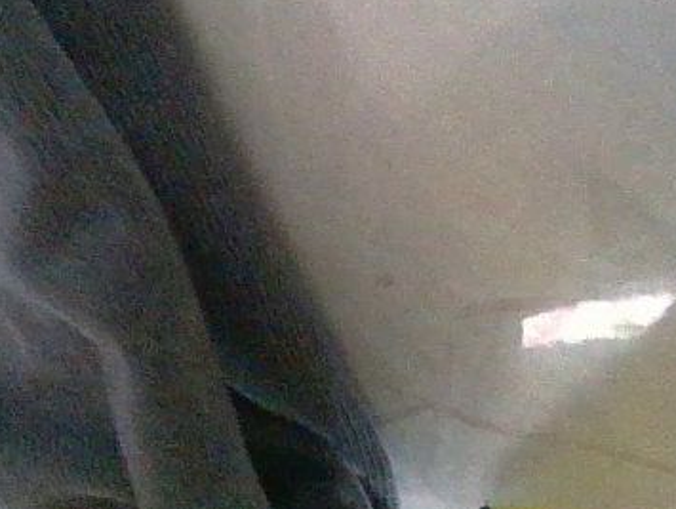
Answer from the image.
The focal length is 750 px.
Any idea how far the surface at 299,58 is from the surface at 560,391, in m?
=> 0.044 m
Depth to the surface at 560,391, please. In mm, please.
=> 79 mm
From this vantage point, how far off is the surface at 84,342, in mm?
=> 91 mm
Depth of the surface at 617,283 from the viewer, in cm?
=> 7.0 cm
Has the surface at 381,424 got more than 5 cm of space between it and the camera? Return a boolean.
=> True
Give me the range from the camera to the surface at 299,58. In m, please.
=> 0.074 m
